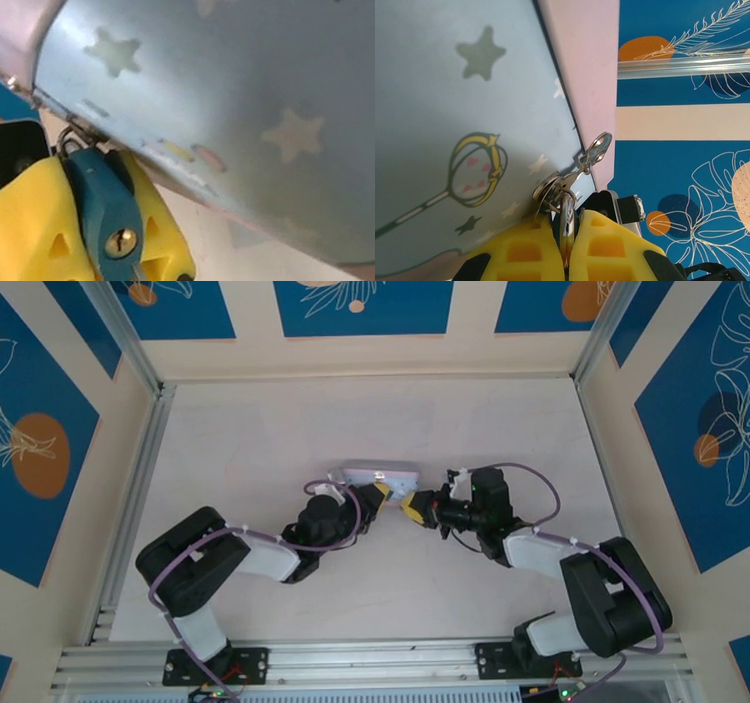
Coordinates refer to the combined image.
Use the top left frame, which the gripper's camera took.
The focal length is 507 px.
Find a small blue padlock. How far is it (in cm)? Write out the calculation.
Position in the image: (106, 221)
Endpoints: (80, 222), (137, 208)
Size in pixels = √((137 - 80)² + (222 - 208)²) = 59 px
Physical size ≈ 1.4 cm
Distance = focal length · physical size / size in pixels = 507 · 1.4 / 59 = 12.0 cm
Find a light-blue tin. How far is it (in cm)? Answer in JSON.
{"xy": [318, 48], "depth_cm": 5.8}
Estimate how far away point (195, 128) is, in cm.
6.4
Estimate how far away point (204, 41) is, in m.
0.057
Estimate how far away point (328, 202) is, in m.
0.065
